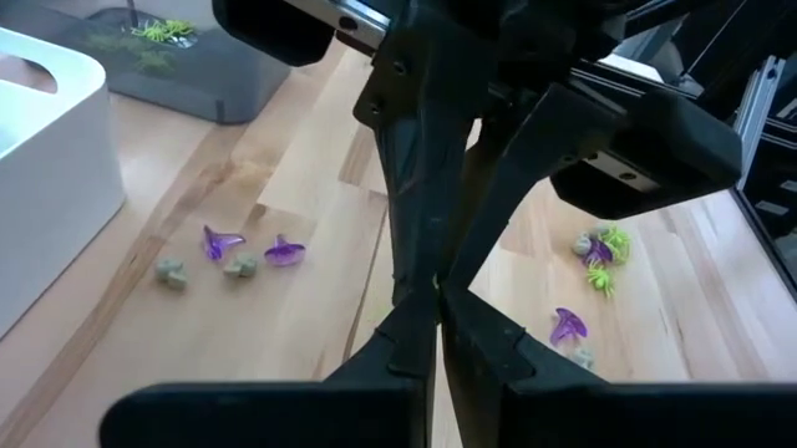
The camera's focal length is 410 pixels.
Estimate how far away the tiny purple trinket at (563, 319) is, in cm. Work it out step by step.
Actual span: about 2.0 cm
Opposite edges: (559, 307), (569, 337)
Span in pixels = sqrt((569 - 559)^2 + (337 - 307)^2) = 32 px
Depth = focal length * actual span / span in pixels = 410 * 2.0 / 32 = 25.6 cm
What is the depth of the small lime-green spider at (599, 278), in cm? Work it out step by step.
Actual span: about 2.6 cm
Opposite edges: (587, 266), (613, 291)
Span in pixels = sqrt((613 - 587)^2 + (291 - 266)^2) = 36 px
Depth = focal length * actual span / span in pixels = 410 * 2.6 / 36 = 29.6 cm
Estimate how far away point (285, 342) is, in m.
0.215
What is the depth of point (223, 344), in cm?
20.7
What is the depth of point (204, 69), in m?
0.277
